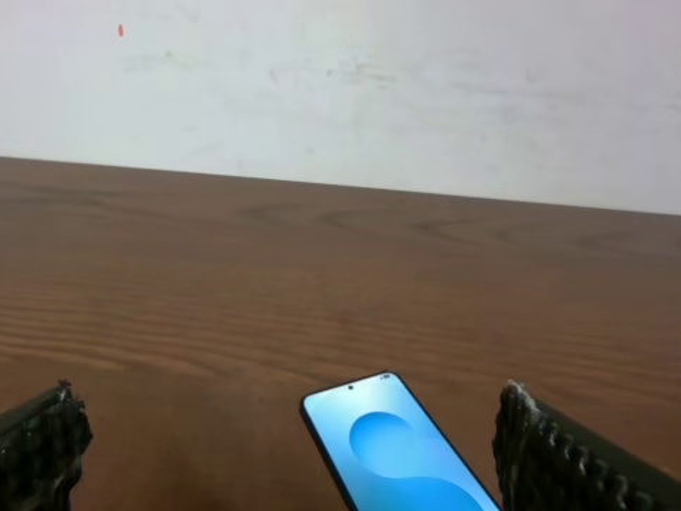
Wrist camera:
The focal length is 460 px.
Q1. Distance of the phone from the gripper fingertips?
A1. 20cm

